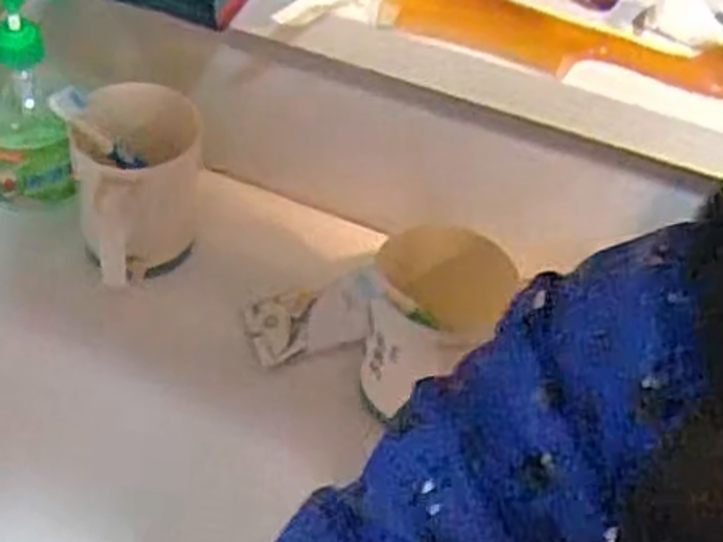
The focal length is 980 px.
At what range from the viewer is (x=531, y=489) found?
32.2 cm

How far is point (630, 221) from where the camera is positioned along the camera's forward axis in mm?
606

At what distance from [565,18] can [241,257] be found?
0.814ft

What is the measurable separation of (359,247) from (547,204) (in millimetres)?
137

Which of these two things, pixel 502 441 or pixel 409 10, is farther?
pixel 409 10

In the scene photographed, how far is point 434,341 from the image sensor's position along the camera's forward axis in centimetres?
52.6

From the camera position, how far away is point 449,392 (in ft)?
1.176

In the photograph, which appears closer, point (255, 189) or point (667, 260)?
point (667, 260)

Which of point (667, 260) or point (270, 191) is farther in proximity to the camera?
point (270, 191)

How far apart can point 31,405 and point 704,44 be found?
0.462 metres

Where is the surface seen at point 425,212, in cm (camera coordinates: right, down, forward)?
(4.2, -4.0, 67.2)

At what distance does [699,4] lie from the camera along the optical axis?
0.583m

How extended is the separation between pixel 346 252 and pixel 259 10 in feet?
0.630

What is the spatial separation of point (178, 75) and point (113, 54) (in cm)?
5.2

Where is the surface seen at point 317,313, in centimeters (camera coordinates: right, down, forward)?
(-2.8, 2.7, 62.4)

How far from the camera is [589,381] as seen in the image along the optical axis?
0.324m

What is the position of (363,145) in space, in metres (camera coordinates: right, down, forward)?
(0.001, -0.082, 0.646)

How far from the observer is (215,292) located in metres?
0.644

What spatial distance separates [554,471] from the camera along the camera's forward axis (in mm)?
320

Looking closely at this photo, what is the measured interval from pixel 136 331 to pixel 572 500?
0.377 metres

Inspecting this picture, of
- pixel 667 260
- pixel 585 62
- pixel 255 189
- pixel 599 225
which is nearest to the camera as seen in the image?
pixel 667 260

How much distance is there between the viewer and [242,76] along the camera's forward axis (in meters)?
0.644

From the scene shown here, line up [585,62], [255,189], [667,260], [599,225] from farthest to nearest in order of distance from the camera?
[255,189]
[599,225]
[585,62]
[667,260]
